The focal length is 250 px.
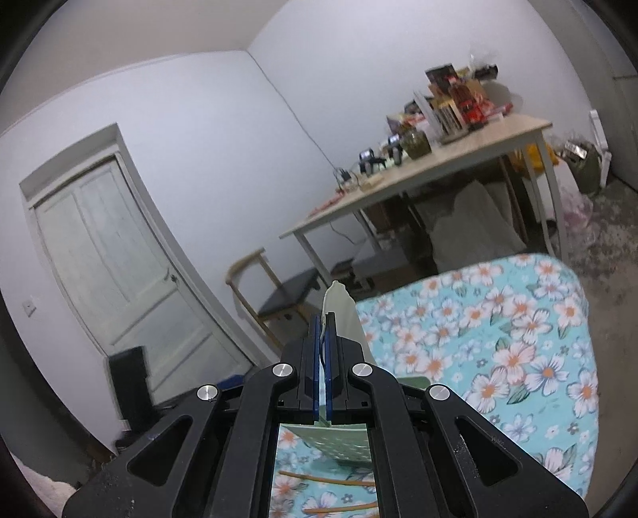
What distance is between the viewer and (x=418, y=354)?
39.8 cm

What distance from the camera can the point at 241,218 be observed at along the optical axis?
5.277 ft

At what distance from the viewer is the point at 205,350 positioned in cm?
149.2

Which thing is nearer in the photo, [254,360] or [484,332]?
[484,332]

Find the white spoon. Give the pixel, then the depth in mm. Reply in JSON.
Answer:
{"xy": [339, 303], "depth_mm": 140}

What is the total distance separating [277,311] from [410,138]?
3.612ft

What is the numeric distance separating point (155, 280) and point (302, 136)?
185.0 cm

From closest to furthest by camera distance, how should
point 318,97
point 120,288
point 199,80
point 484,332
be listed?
1. point 484,332
2. point 120,288
3. point 199,80
4. point 318,97

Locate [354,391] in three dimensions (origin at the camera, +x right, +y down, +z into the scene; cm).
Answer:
(0.9, 4.2, 7.1)

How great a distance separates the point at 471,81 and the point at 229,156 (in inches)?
69.32

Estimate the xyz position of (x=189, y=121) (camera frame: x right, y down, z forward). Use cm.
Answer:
(-103.4, -106.3, 142.0)

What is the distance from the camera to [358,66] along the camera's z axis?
1.584 meters

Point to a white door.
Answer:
(111,258)

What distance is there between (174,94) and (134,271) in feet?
4.622

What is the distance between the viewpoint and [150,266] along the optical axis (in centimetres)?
134.1

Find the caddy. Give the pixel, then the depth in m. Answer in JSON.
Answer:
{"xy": [343, 442], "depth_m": 0.224}

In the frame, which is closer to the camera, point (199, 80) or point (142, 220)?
point (142, 220)

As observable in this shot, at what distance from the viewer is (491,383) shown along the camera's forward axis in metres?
0.253

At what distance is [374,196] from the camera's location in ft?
2.737

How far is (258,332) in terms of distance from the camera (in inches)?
60.28
